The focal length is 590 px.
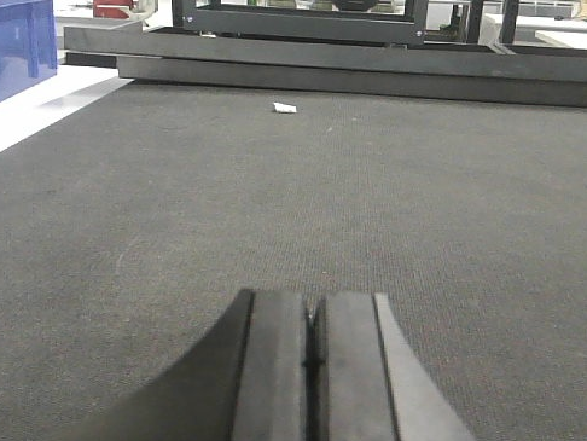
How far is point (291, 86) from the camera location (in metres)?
0.967

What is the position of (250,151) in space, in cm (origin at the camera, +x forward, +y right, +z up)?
(68.3, -4.9, 7.9)

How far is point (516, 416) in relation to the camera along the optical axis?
30.5 centimetres

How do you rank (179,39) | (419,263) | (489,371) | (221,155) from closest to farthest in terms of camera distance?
(489,371), (419,263), (221,155), (179,39)

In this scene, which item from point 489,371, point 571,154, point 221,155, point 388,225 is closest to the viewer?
point 489,371

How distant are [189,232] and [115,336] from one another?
0.476 feet

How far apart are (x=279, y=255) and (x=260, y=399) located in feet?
1.217

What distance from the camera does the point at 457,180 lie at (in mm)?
623

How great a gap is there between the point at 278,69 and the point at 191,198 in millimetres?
471

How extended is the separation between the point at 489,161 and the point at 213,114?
1.223 feet

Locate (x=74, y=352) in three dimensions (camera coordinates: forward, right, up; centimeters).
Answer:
(33.5, -12.1, -7.2)

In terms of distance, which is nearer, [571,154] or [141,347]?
[141,347]

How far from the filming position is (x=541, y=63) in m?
0.949

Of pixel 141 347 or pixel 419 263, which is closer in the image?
pixel 141 347

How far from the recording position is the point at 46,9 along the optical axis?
3.245 feet

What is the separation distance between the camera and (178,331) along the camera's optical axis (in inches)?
14.04

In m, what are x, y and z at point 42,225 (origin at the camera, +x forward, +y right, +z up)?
(0.485, -0.201, -0.004)

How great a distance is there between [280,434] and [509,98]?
993 millimetres

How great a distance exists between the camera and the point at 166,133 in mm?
739

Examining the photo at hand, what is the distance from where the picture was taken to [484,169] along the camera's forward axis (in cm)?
66.1

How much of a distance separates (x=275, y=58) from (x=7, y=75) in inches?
15.99

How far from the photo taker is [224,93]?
94.8 cm
